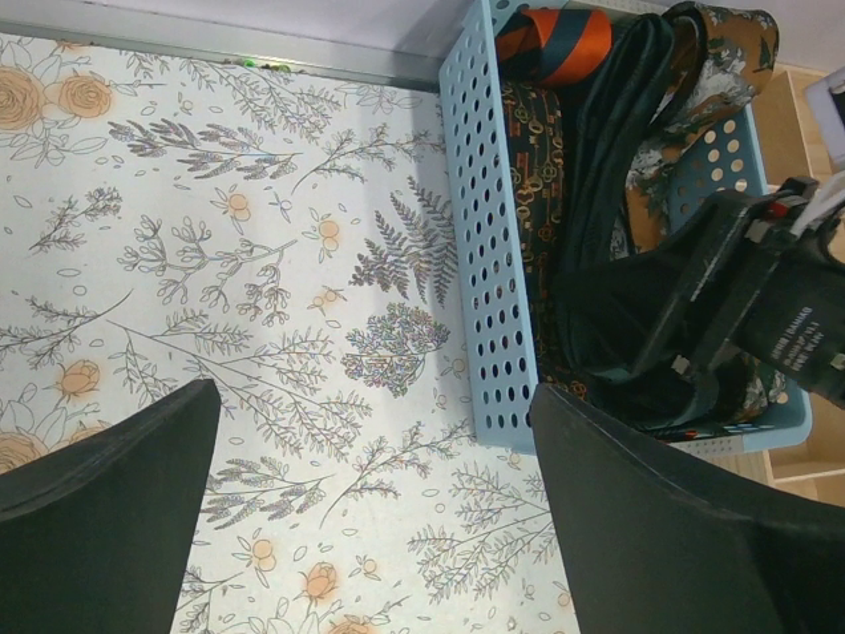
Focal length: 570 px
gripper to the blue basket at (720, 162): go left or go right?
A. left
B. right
B
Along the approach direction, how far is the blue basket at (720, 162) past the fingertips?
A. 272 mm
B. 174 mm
A
